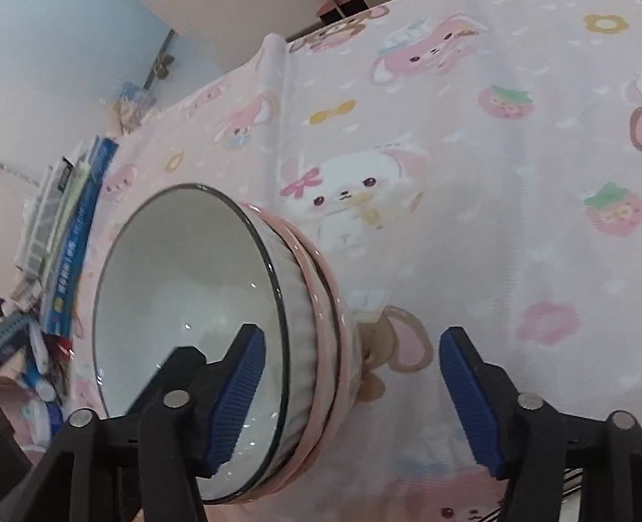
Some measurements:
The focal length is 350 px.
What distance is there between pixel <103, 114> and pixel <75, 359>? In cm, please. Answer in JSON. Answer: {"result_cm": 261.0}
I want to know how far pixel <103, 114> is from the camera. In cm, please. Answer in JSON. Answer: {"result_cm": 215.0}
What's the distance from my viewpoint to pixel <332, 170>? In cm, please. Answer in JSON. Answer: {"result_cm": 20.6}
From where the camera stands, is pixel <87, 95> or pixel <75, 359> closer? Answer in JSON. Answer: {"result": "pixel <75, 359>"}
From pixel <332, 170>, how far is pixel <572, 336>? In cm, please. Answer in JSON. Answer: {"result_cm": 16.0}
